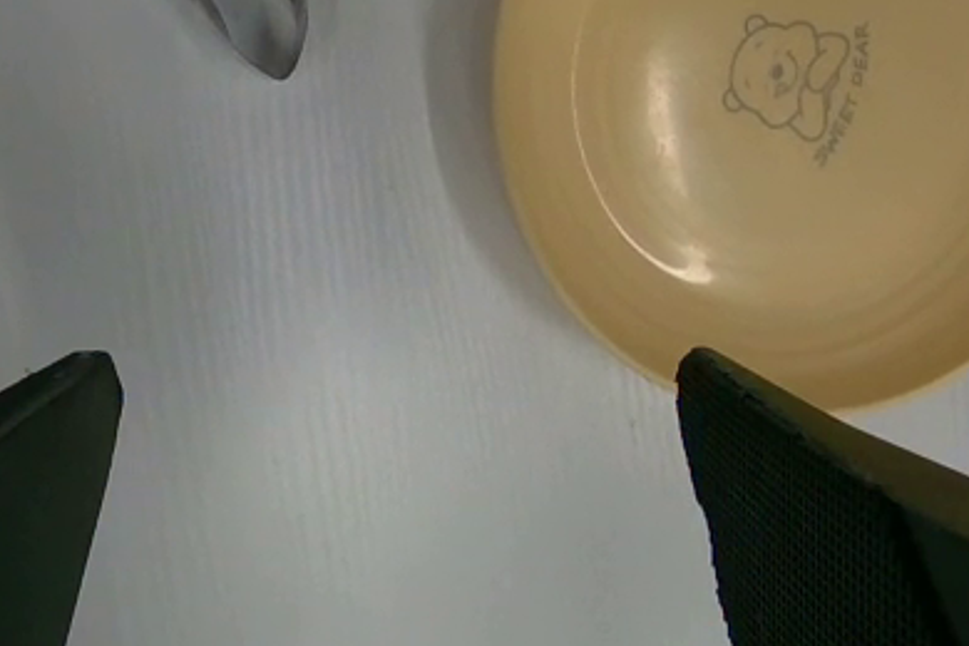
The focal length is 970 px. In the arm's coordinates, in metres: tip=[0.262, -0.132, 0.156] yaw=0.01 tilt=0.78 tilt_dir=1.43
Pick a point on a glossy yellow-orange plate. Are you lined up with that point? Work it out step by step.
Glossy yellow-orange plate: pixel (821, 26)
Going straight down, the gripper lands at: (327, 265)
Gap right in the image ≈ 0.151 m
Gap up in the image ≈ 0.071 m
Image right, in the arm's axes = (cos(yaw), sin(yaw)) = (cos(0.01), sin(0.01)) = (1.000, 0.010)
Image up, in the arm's axes = (-sin(yaw), cos(yaw)) = (-0.010, 1.000)
Move = gap right × image right + gap up × image up = 0.151 × (1.000, 0.010) + 0.071 × (-0.010, 1.000) = (0.150, 0.073) m
Goal = tip + move = (0.262, -0.132) + (0.150, 0.073) = (0.412, -0.059) m
Distance to move = √(0.150² + 0.073²) = 0.167 m
Lined up (within 0.02 m)? 0.167 ≥ 0.02, so no
